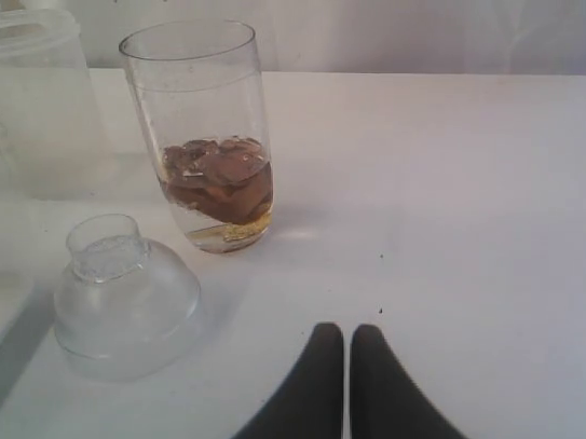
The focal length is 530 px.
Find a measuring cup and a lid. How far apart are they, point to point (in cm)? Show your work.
Measuring cup: at (206, 134), depth ≈ 34.3 cm
Lid: at (126, 297), depth ≈ 30.6 cm
Gap across the image ≈ 10.7 cm
Depth gap = 34.3 − 30.6 = 3.7 cm
Total distance = √(gap across the image² + depth gap²) = √(10.7² + 3.7²) = 11.3 cm
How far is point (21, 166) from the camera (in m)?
0.471
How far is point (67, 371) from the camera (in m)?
0.327
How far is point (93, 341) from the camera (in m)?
0.309
